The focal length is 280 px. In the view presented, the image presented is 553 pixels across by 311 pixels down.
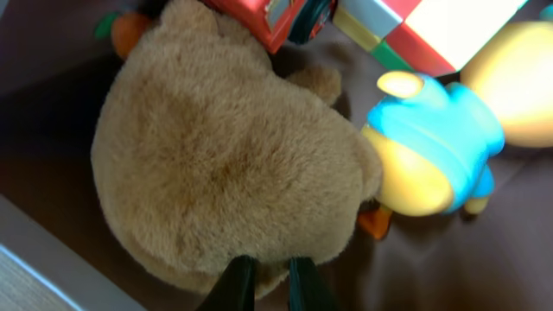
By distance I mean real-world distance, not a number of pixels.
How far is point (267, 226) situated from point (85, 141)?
0.339 feet

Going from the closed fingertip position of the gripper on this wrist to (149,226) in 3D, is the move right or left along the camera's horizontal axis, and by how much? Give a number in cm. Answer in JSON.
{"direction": "left", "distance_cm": 3.6}

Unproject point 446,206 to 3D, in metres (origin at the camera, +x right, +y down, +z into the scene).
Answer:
(0.069, 0.021, 0.111)

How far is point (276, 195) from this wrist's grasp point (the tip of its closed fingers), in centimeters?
2.7

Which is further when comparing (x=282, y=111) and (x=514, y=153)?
(x=514, y=153)

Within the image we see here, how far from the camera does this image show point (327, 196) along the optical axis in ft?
0.28

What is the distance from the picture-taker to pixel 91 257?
3.50 inches

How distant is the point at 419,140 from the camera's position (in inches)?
4.23

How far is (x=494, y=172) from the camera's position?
0.14 metres

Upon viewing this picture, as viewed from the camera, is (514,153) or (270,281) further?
(514,153)

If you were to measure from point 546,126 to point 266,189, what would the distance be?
10.9cm

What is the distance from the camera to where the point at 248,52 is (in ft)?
0.31

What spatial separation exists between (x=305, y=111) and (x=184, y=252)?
56 millimetres

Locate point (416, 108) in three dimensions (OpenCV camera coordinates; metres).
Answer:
(0.056, -0.018, 0.110)

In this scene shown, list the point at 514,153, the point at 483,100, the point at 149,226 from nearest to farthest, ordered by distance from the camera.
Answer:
the point at 149,226 → the point at 483,100 → the point at 514,153

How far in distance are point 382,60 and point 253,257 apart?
0.11 meters

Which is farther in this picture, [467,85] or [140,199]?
[467,85]

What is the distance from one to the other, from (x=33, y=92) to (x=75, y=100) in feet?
0.06

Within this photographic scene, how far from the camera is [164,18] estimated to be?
0.307 ft

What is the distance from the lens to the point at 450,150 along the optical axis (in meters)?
0.10

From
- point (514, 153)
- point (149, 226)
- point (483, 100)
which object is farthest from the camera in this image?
point (514, 153)

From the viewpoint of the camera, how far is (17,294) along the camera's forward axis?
191 millimetres

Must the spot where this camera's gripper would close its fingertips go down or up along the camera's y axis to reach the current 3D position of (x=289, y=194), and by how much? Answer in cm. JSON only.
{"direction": "up", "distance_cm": 2.3}

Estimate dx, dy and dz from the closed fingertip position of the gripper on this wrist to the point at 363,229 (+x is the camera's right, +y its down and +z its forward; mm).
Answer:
(50, 7, 62)

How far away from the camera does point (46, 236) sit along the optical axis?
0.09 metres

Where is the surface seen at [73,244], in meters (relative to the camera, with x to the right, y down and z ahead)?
(-0.064, 0.029, 0.089)
